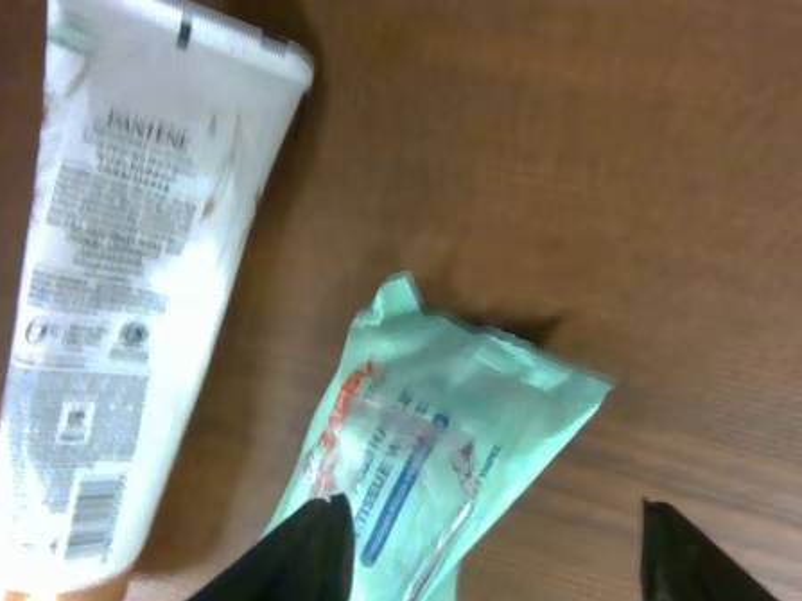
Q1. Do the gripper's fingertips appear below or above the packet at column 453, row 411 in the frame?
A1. Below

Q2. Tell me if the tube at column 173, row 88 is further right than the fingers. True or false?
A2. False

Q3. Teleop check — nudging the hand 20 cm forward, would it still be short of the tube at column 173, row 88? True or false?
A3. False

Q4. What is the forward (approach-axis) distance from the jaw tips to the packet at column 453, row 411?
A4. 6.3 cm

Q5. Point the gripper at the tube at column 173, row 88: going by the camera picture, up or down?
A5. Up

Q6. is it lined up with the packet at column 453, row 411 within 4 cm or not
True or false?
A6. True

